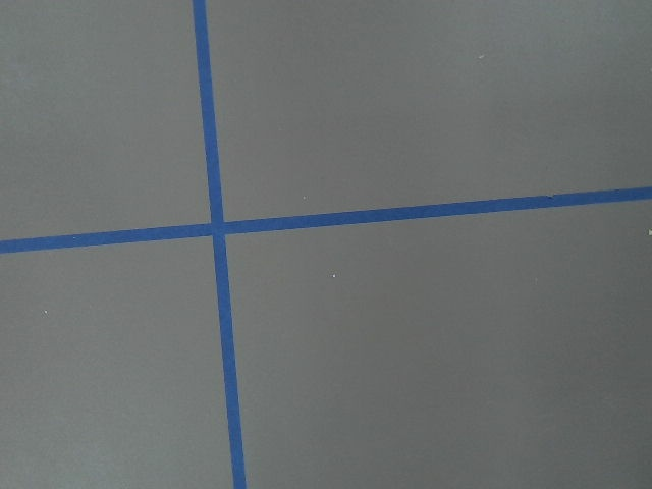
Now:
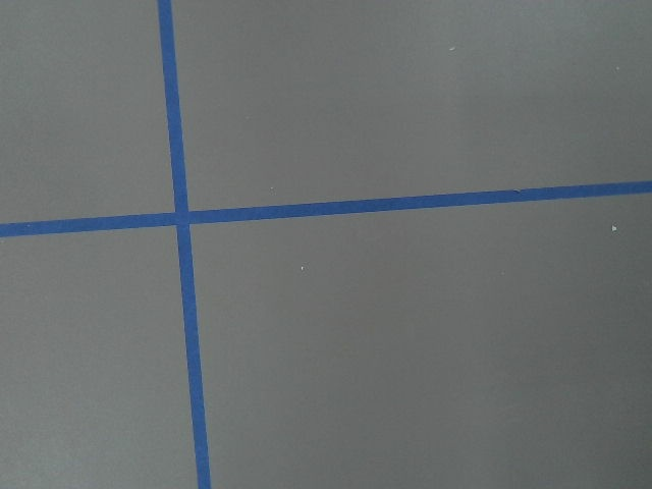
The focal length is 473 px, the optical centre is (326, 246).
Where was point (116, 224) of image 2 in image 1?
[155, 235]
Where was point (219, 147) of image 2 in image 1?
[253, 159]
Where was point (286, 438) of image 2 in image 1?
[320, 445]
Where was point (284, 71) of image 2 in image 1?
[315, 84]
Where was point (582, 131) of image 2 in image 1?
[616, 135]
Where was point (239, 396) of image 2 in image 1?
[274, 403]
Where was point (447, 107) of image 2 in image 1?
[477, 114]
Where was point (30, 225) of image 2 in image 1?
[74, 237]
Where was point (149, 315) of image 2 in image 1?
[186, 323]
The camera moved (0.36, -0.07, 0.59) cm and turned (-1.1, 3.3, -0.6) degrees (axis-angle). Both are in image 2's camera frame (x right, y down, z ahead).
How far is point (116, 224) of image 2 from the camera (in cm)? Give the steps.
In image 1: (155, 235)
Lens distortion: small
Corrected for the turn = (155, 235) rotated by (1.1, -3.3, 0.6) degrees = (124, 224)
Disparity in x = 124 − 116 = 8 px, too small to triangulate
Depth by eye ≈ 36.5 cm
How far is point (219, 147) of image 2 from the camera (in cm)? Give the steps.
In image 1: (253, 159)
Lens distortion: small
Corrected for the turn = (253, 159) rotated by (1.1, -3.3, 0.6) degrees = (225, 148)
Disparity in x = 225 − 219 = 6 px, too small to triangulate
Depth by eye ≈ 36.8 cm
